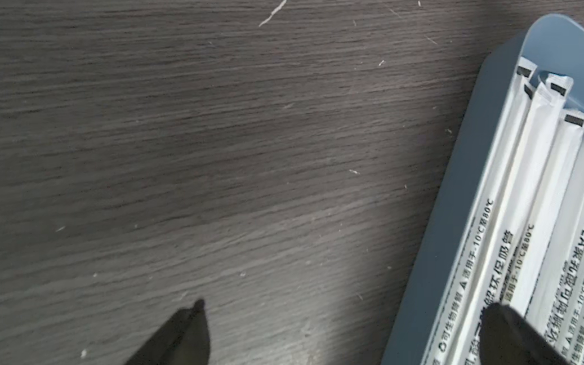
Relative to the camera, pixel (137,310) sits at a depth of 172 millimetres.
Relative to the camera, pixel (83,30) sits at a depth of 163 millimetres.
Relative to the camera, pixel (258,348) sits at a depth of 183 millimetres.
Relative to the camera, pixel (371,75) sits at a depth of 192 millimetres.
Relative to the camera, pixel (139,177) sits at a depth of 170 millimetres.
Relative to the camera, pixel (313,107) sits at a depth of 186 millimetres.
